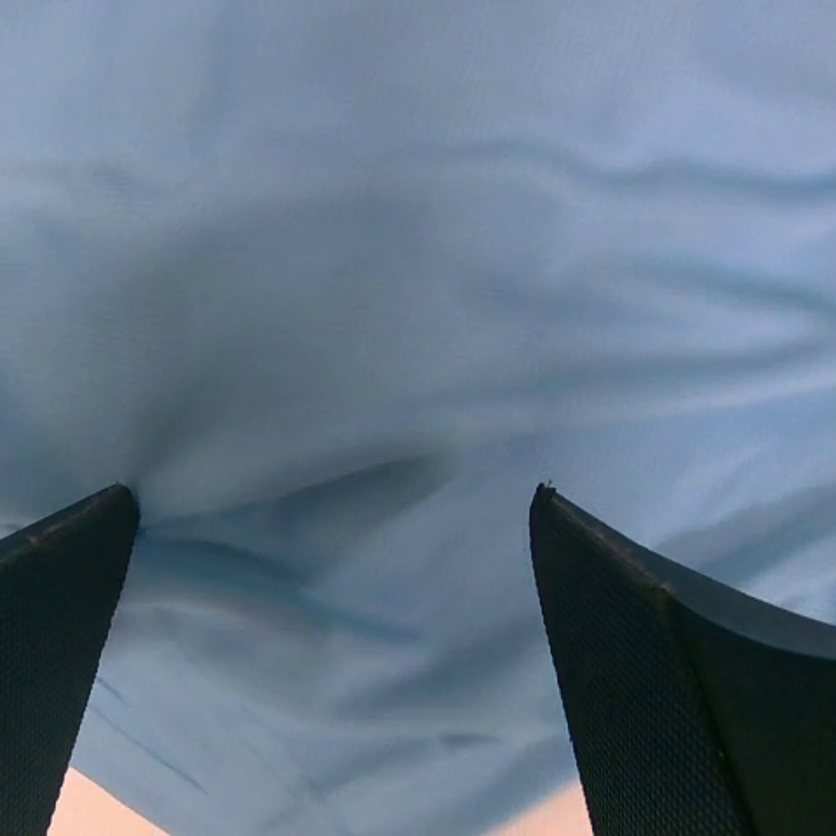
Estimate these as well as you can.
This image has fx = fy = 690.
* **claw tip to the fabric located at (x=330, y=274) distance:** 4.9cm
